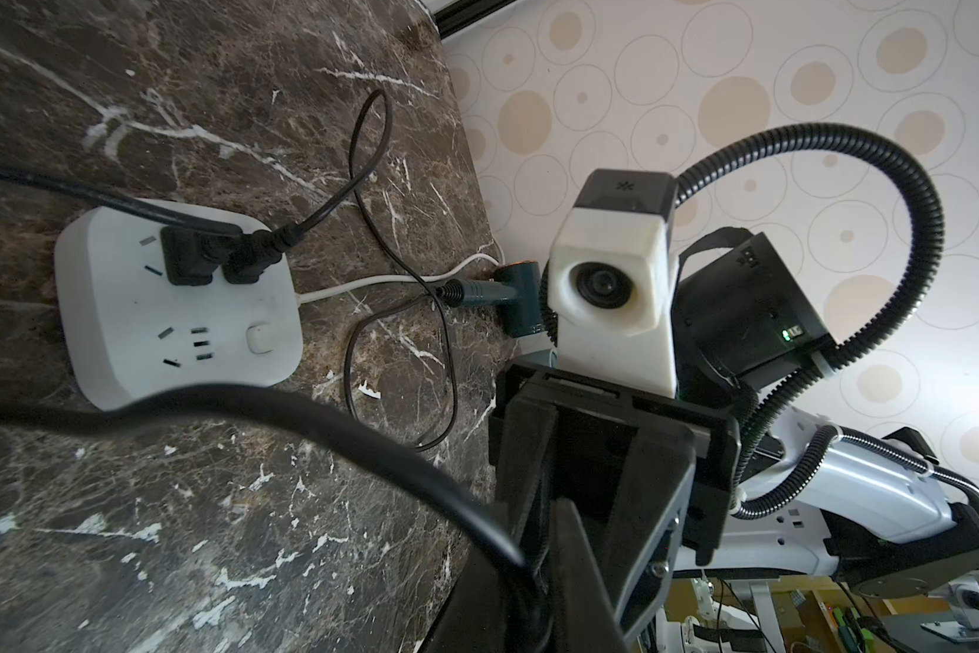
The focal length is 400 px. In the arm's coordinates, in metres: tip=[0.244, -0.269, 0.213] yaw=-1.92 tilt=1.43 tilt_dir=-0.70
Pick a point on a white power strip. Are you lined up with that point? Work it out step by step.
White power strip: at (151, 336)
Going straight down, the gripper lands at: (43, 579)
Offset right in the image ~ -0.028 m, after correcting for the viewing angle (in raw pixels, the point is right of the landing spot)
Offset up in the image ~ 0.081 m
Image right, in the arm's axes = (cos(yaw), sin(yaw)) = (cos(-1.92), sin(-1.92)) = (-0.342, -0.940)
Image up, in the arm's axes = (-sin(yaw), cos(yaw)) = (0.940, -0.342)
Move = offset right * image right + offset up * image up = -0.028 * (-0.342, -0.940) + 0.081 * (0.940, -0.342) = (0.086, -0.001) m
New position = tip + move = (0.244, -0.269) + (0.086, -0.001) = (0.330, -0.270) m
Distance to move = sqrt(0.086**2 + (-0.001)**2) = 0.086 m
Lined up (within 0.02 m)? 0.086 >= 0.02, so no
